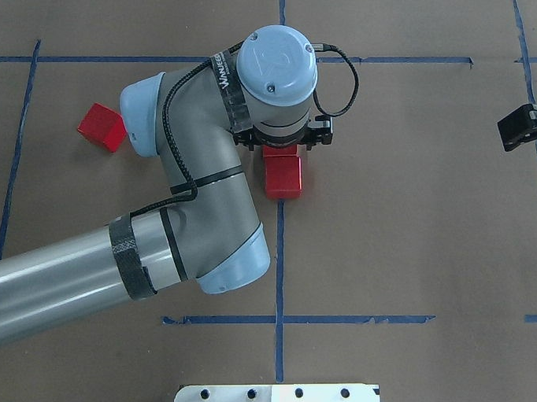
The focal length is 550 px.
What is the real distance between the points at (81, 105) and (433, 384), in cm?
65.3
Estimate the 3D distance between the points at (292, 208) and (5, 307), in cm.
42.0
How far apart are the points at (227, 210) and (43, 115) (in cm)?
47.9
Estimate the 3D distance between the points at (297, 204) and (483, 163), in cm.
29.0
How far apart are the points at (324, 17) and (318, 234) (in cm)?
36.4
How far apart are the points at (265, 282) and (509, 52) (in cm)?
53.5
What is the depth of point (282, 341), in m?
0.747
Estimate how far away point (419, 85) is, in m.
0.886
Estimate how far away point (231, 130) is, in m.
0.553
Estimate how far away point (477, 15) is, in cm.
93.4
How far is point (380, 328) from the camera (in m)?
0.755
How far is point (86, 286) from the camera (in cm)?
49.0
